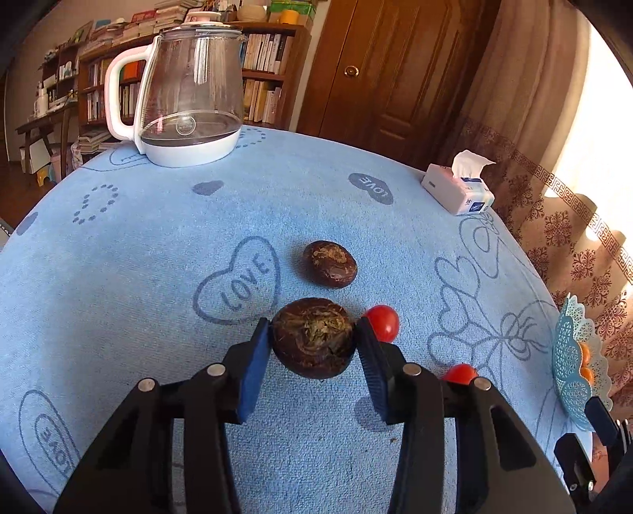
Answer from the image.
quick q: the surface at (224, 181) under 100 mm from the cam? No.
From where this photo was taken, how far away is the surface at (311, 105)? Judging by eye, the surface at (311, 105) is 1110 mm from the camera.
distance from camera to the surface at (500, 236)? The z-distance from the camera to the surface at (500, 236) is 344 mm.
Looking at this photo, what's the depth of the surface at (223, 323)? Seen from the camera, the surface at (223, 323) lies at a depth of 142 mm.
